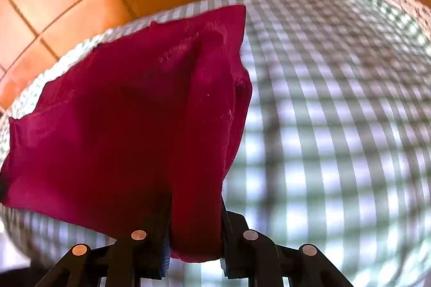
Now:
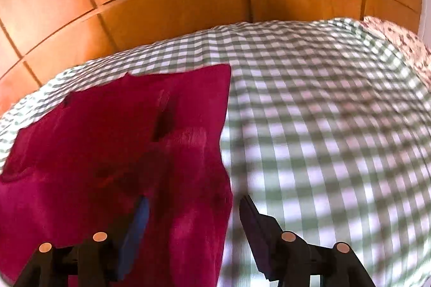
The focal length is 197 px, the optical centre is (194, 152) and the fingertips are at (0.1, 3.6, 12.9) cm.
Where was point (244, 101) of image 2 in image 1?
[268, 48]
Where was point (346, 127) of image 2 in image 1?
[368, 76]
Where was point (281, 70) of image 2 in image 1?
[301, 25]
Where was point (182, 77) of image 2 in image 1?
[204, 16]
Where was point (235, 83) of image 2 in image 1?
[258, 33]
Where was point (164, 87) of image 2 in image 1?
[189, 25]
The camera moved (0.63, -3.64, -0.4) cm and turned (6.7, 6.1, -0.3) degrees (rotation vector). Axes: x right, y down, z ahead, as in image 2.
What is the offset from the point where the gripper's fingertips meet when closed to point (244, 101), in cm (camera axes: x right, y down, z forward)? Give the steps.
Same point in image 1: (268, 48)
Lens distortion: too large to triangulate
Estimated depth ≈ 21.9 cm
Right of the camera ≈ 5.8 cm
Down from the camera ≈ -6.0 cm
From the fingertips = (right, down, depth) - fingertips = (5.8, -6.0, 21.9) - (0.1, 3.6, 12.9) = (5.7, -9.6, 9.0) cm
If I closed now, would that point be between the fingertips? no
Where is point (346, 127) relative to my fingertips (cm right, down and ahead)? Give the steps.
Same point in image 1: (368, 76)
Lens distortion: too large to triangulate
Estimated depth ≈ 16.7 cm
Right of the camera ≈ 16.6 cm
Down from the camera ≈ -2.8 cm
From the fingertips = (right, down, depth) - fingertips = (16.6, -2.8, 16.7) - (0.1, 3.6, 12.9) = (16.5, -6.4, 3.8) cm
If I closed now, would that point be between the fingertips? no
